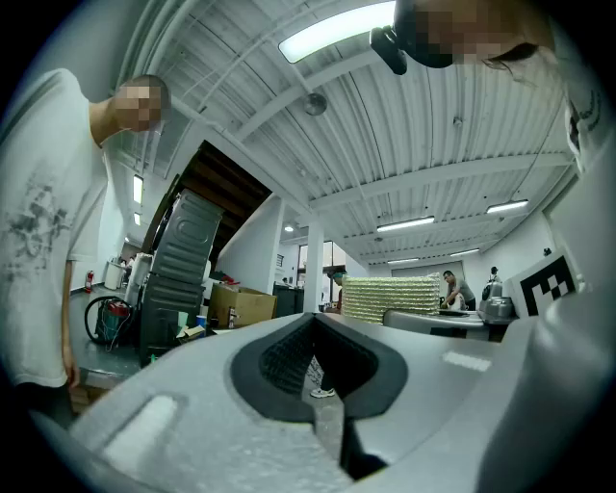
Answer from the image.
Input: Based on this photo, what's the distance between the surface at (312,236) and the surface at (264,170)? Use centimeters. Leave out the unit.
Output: 149.7
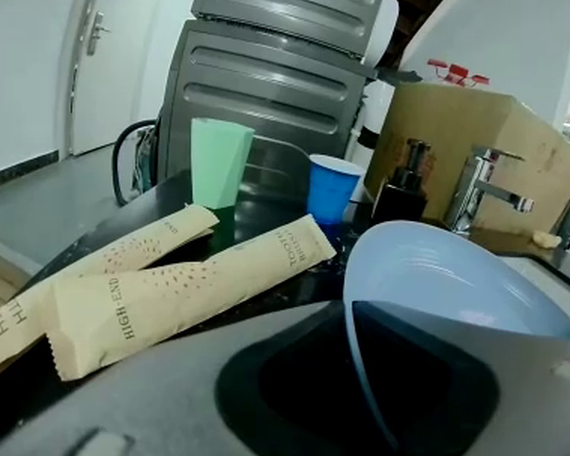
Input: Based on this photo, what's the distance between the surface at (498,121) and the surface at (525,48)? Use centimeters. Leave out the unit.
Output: 90.6
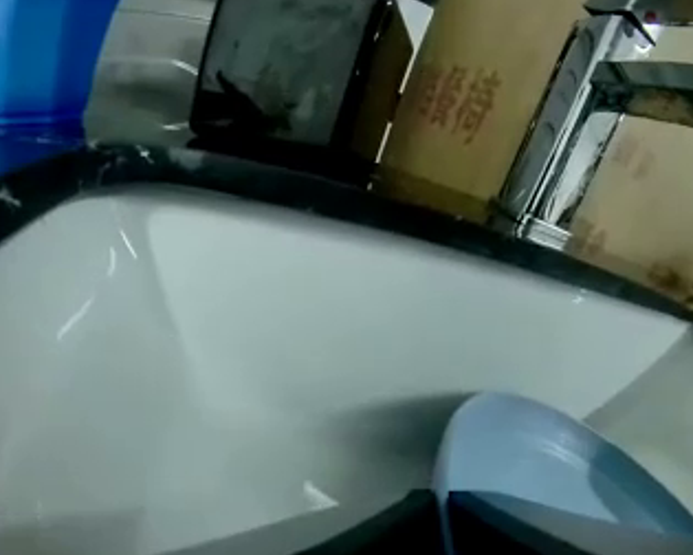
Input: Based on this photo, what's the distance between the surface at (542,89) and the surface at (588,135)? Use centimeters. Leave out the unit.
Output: 13.8
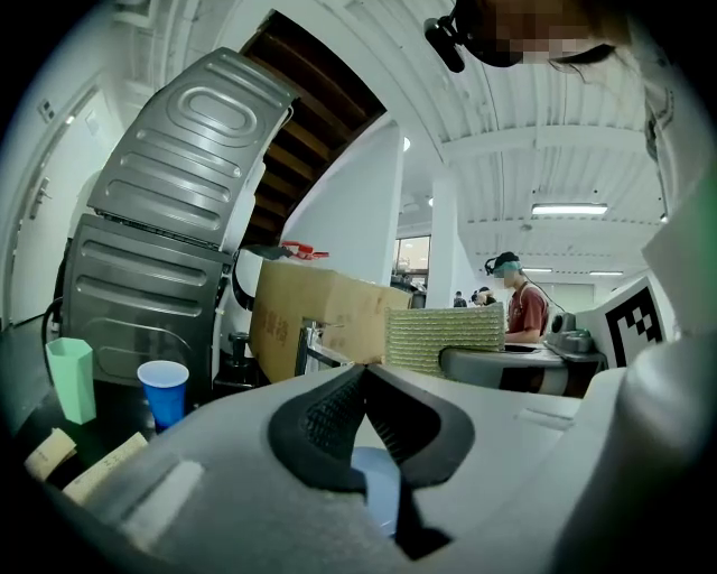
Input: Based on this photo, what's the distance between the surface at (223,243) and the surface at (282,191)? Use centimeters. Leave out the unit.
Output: 146.5
